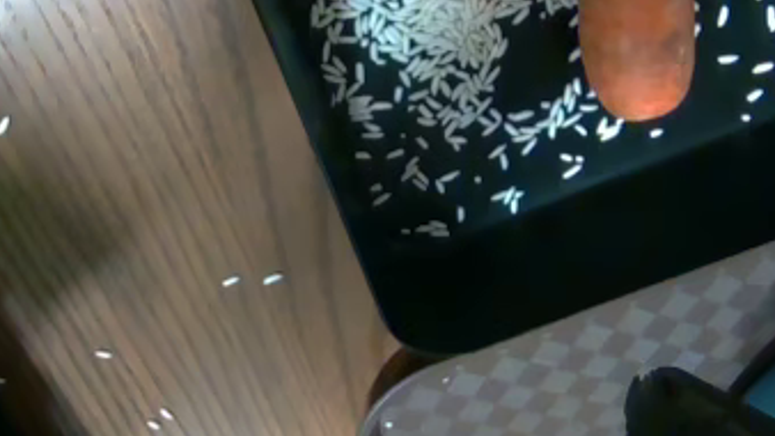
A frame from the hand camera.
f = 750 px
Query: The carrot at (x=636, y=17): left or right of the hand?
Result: right
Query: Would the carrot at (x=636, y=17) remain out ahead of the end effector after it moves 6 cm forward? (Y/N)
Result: Y
